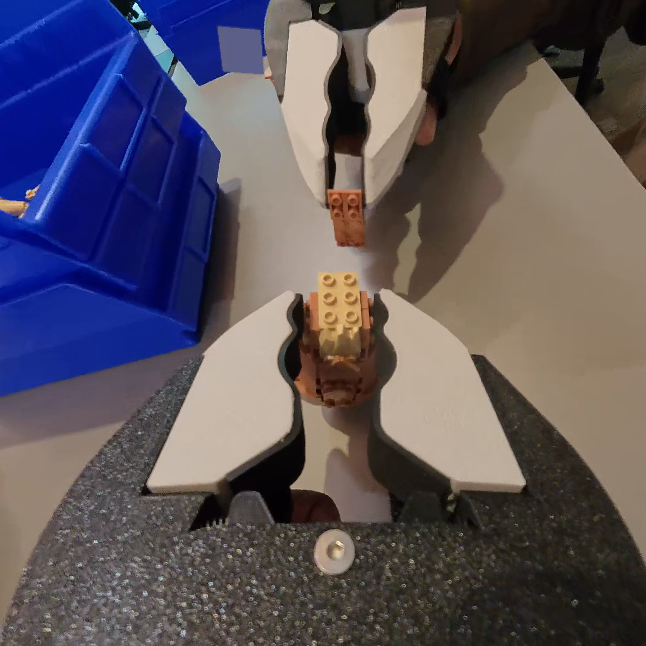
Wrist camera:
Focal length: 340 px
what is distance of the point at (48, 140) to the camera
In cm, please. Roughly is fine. 31 cm.
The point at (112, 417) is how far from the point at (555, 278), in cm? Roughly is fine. 31 cm.
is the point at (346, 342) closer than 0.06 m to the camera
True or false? False.
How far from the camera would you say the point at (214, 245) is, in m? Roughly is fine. 0.31 m.
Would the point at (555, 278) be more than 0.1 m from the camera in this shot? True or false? True.
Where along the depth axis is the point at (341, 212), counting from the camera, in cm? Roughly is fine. 17 cm.
